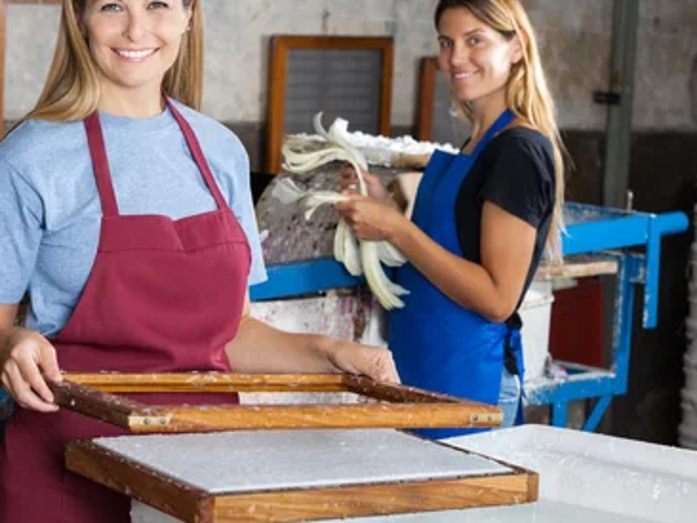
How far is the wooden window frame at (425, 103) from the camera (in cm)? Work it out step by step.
Endpoints: (430, 56), (421, 139)
Actual size ~ 33.1 cm
Size in the image = sqrt((430 - 421)**2 + (139 - 56)**2) = 83 px
Focal length ~ 1630 px
Depth = focal length * actual size / size in the image = 1630 * 33.1 / 83 = 650.0 cm
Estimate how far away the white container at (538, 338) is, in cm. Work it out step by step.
Endpoints: (540, 280), (531, 383)
Actual size ~ 29.0 cm
Size in the image = sqrt((540 - 531)**2 + (383 - 280)**2) = 103 px
Depth = focal length * actual size / size in the image = 1630 * 29.0 / 103 = 458.9 cm
